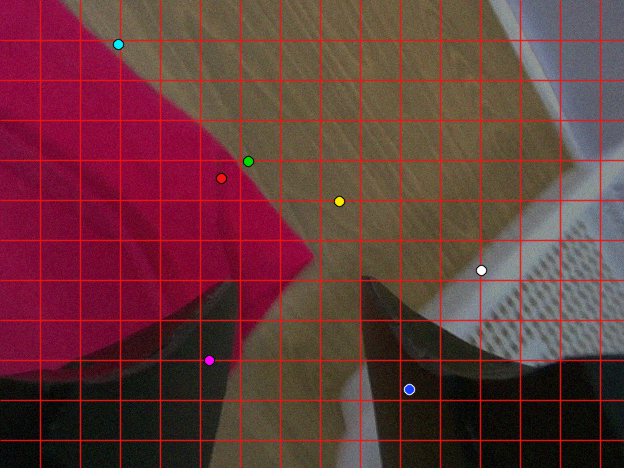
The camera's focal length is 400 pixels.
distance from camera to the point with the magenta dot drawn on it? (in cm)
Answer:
10.5 cm
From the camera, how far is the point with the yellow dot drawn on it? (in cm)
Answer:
28.5 cm
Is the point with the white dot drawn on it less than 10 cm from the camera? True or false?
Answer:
False
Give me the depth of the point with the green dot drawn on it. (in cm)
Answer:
26.6 cm
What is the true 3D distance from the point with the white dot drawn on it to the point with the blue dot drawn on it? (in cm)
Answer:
26.4 cm
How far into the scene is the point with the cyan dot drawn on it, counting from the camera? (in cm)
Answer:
24.5 cm
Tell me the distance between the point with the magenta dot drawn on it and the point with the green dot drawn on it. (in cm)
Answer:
18.1 cm
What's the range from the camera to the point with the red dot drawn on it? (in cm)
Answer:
25.8 cm
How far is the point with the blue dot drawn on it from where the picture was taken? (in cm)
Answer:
7.1 cm
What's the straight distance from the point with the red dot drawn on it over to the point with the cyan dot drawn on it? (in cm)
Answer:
10.2 cm
